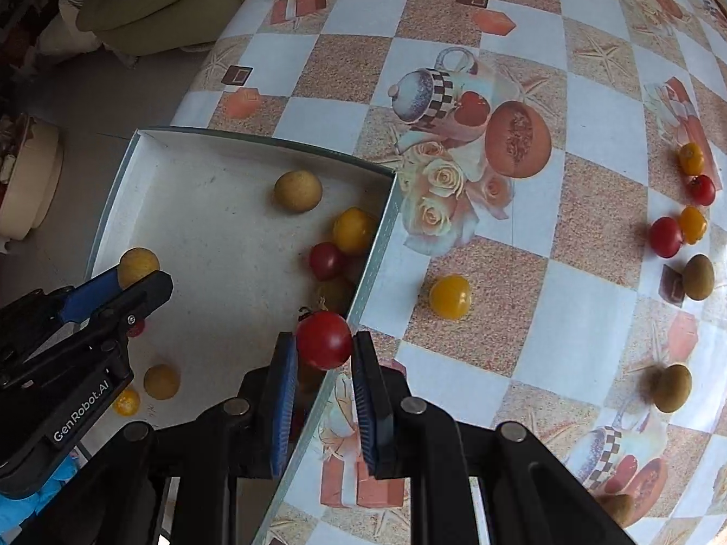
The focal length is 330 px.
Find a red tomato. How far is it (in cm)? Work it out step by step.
Pixel: (322, 335)
Edge pixels: (317, 312), (330, 369)
Span in pixels = √((330 - 317)² + (369 - 312)²) = 58 px
True span ≈ 2.2 cm
Depth = focal length · true span / span in pixels = 330 · 2.2 / 58 = 12.5 cm
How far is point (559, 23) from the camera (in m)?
0.153
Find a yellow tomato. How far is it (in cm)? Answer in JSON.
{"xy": [449, 294], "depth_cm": 14.9}
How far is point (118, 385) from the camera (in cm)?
10.6
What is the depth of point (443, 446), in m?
0.061
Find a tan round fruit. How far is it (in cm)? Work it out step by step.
Pixel: (298, 191)
Edge pixels: (282, 174), (314, 207)
Span in pixels = √((314 - 282)² + (207 - 174)²) = 46 px
True span ≈ 2.5 cm
Depth = focal length · true span / span in pixels = 330 · 2.5 / 46 = 17.9 cm
